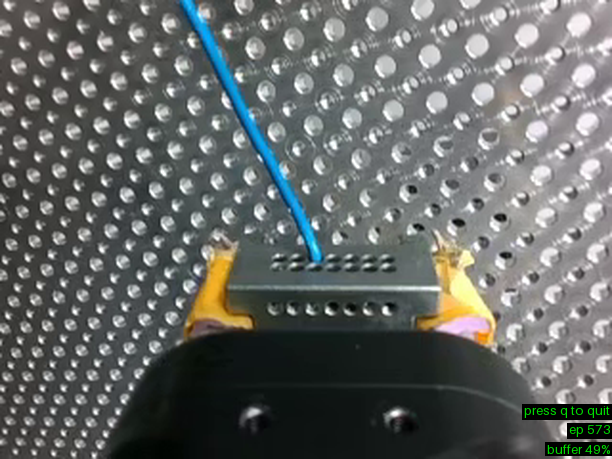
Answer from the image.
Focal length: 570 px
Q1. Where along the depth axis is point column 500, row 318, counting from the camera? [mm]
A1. 283

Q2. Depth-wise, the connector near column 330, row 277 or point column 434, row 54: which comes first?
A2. connector near column 330, row 277

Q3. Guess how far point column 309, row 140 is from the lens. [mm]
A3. 284

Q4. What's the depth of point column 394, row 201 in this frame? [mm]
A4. 279

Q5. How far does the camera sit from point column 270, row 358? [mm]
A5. 84

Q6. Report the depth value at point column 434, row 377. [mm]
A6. 79

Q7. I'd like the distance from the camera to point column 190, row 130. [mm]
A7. 307

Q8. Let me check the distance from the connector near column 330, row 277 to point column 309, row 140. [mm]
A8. 180

